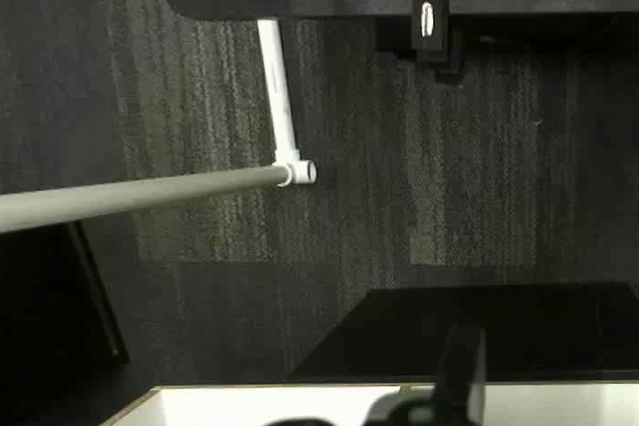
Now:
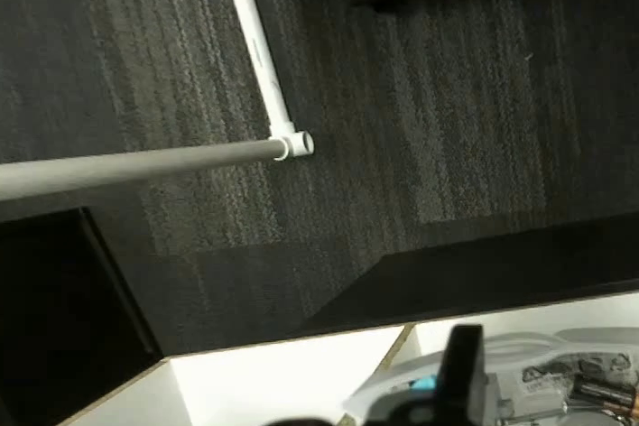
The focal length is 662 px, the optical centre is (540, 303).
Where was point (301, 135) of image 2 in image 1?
[306, 164]
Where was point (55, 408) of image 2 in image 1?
[16, 408]
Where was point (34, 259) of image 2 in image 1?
[14, 252]
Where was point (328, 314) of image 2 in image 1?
[319, 358]
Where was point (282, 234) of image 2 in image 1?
[270, 255]
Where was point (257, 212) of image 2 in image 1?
[248, 230]
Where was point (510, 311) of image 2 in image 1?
[500, 386]
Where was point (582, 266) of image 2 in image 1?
[570, 342]
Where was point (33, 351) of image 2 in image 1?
[2, 349]
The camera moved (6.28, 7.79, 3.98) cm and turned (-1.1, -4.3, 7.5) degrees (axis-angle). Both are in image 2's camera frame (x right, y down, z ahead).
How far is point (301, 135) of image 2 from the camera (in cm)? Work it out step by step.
Same point in image 1: (306, 164)
Lens distortion: small
With the camera's turn undone = (306, 164) rotated by (1.1, 4.3, -7.5) degrees = (343, 182)
Disparity in y = 182 - 135 = 47 px
Pixels from centre = 182 - 303 = -121 px
Depth = (focal length × move down - pixels from centre × move ahead) / disparity = (662 × 7.79 - (-121) × 3.98) / 47 = (5156.98 - (-481.58)) / 47 = 5638.56 / 47 = 120.0 cm
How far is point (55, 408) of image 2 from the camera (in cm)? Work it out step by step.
Same point in image 1: (16, 408)
Lens distortion: small
With the camera's turn undone = (16, 408) rotated by (1.1, 4.3, -7.5) degrees = (110, 450)
Disparity in x = 110 - 55 = 55 px
Pixels from centre = 110 - 540 = -430 px
Depth = (focal length × move right - pixels from centre × move ahead) / disparity = (662 × 6.28 - (-430) × 3.98) / 55 = (4157.36 - (-1711.4)) / 55 = 5868.76 / 55 = 106.7 cm
